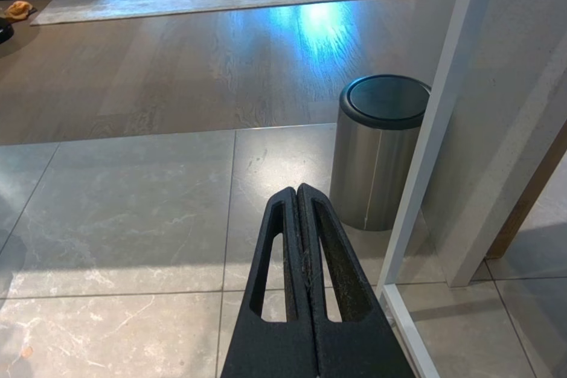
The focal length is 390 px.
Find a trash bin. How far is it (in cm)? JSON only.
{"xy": [383, 100], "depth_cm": 78.9}
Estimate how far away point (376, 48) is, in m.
1.53
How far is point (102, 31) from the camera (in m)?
1.77
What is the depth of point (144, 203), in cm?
105.8
